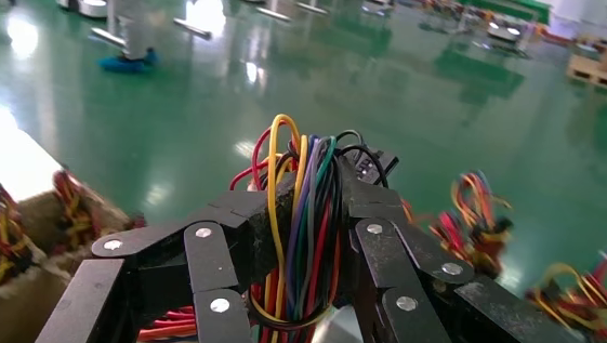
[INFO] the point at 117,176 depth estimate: 221 centimetres
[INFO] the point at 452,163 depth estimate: 295 centimetres
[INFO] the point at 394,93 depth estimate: 380 centimetres
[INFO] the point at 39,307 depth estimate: 54 centimetres
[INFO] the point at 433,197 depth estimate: 259 centimetres
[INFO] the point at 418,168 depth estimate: 284 centimetres
